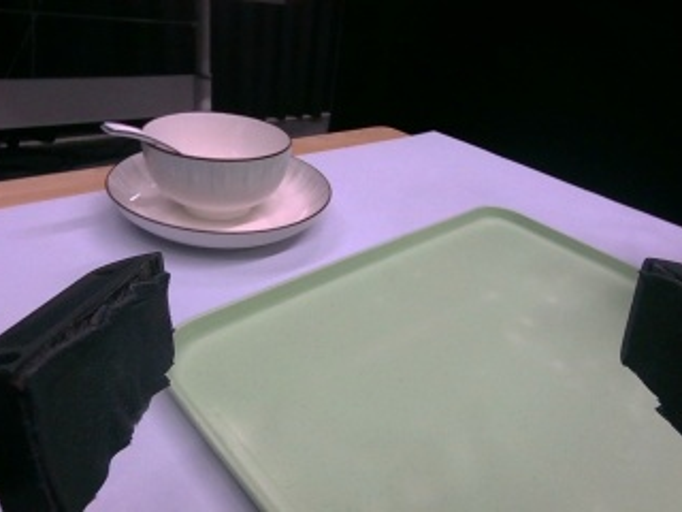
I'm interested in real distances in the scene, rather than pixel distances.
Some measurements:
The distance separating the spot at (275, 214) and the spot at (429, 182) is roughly 22 centimeters.
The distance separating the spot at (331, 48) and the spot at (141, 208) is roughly 260 centimeters.
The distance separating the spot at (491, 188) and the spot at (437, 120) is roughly 104 centimeters.
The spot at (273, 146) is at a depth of 40 centimeters.
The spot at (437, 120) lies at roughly 152 centimeters from the camera.
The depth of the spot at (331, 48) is 269 centimeters.
